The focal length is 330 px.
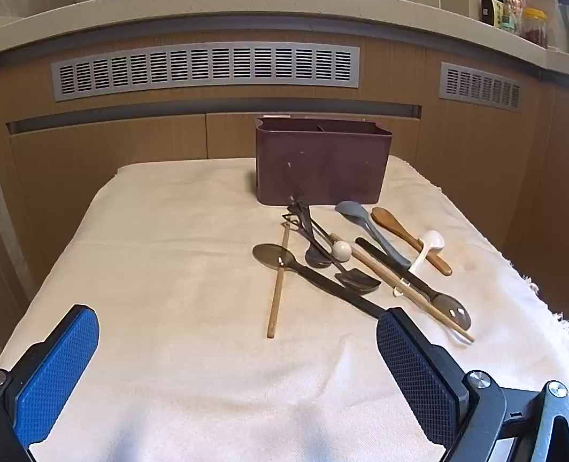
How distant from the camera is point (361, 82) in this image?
574mm

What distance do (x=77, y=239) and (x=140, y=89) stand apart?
31.7cm

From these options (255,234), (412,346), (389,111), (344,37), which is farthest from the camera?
(389,111)

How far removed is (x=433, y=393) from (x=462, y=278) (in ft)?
0.975

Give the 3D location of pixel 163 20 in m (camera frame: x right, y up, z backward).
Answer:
(-0.200, 0.368, -0.460)

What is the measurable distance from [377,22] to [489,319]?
521 mm

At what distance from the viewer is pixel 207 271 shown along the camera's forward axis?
321 millimetres

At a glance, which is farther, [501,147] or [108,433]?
[501,147]

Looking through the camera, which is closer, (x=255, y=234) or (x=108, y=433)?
(x=108, y=433)

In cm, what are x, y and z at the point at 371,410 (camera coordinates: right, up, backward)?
(6.4, -12.4, -20.0)

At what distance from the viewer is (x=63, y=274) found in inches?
11.54

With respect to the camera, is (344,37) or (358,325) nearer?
(358,325)

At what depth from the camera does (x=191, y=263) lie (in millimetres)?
330

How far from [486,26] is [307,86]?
44.4 cm

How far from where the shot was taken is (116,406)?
0.182 m

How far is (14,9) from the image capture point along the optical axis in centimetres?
46.4

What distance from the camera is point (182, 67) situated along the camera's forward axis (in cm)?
51.0

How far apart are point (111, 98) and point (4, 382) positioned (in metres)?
0.593

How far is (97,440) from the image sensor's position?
0.156 meters

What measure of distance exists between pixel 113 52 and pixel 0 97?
285mm

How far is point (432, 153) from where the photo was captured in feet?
2.209

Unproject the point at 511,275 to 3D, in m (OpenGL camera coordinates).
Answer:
(0.274, -0.056, -0.323)

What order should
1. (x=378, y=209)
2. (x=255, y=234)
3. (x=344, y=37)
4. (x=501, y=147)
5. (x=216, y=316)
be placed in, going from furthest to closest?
(x=501, y=147), (x=344, y=37), (x=378, y=209), (x=255, y=234), (x=216, y=316)
